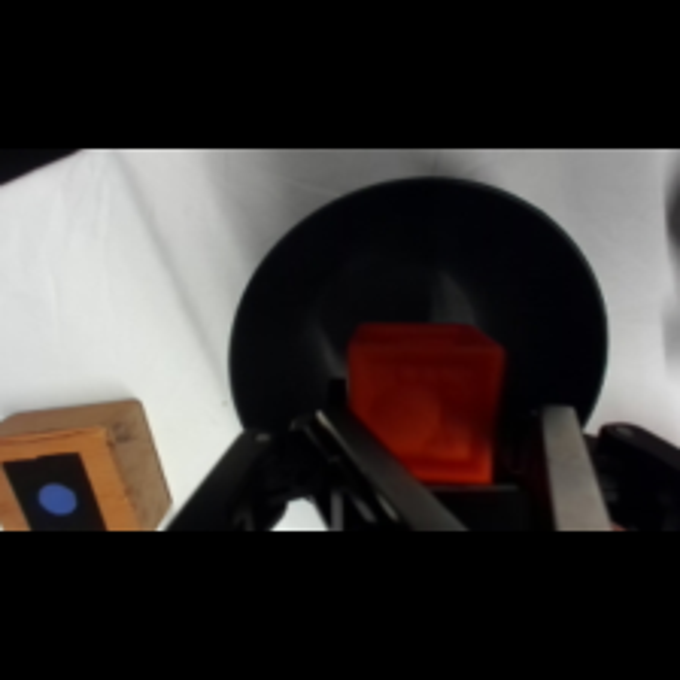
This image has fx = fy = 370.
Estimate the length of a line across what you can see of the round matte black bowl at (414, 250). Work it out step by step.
Actual size ≈ 15.8 cm
Opposite edges: (242, 308), (600, 297)
Apparent size = √((600 - 242)² + (308 - 297)²) = 358 px
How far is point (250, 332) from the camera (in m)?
0.17
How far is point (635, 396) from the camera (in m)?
0.24
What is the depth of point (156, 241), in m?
0.21
